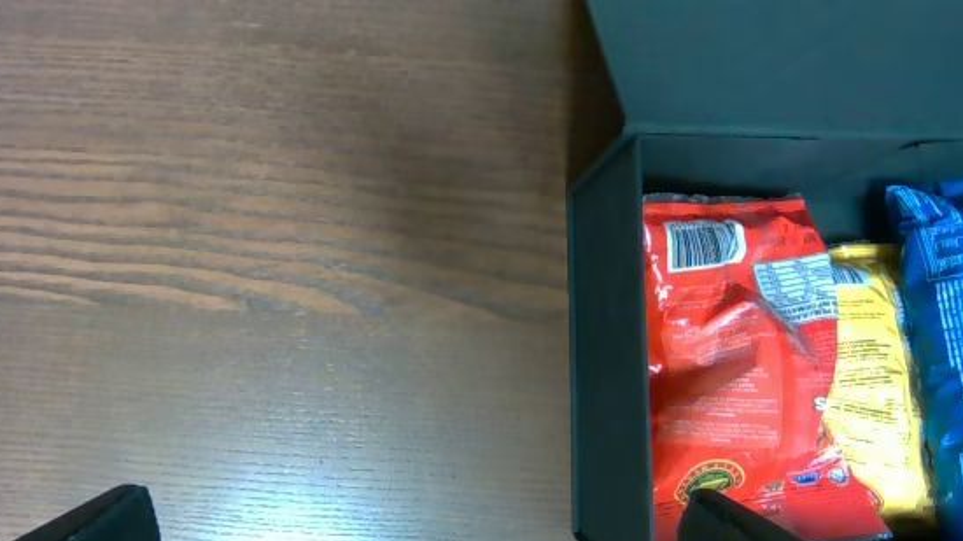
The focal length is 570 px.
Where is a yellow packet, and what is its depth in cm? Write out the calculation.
Pixel: (872, 414)
Endpoints: (849, 246), (886, 519)
Apparent span = sqrt((886 - 849)**2 + (519 - 246)**2) = 275 px
True span ~ 12.8 cm
Distance from the camera = focal length * true span / apparent span = 570 * 12.8 / 275 = 26.5 cm
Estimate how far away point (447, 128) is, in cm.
30.3
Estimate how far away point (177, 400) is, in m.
0.287
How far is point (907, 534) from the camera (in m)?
0.256
